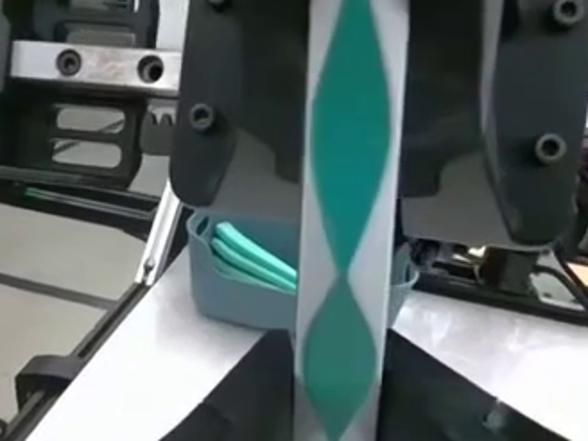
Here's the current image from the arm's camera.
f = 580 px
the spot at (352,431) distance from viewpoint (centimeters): 9
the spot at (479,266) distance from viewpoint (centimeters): 66
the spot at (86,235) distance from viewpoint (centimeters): 248
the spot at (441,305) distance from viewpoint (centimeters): 60
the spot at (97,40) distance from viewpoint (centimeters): 14
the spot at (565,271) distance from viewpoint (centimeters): 64
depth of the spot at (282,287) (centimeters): 53
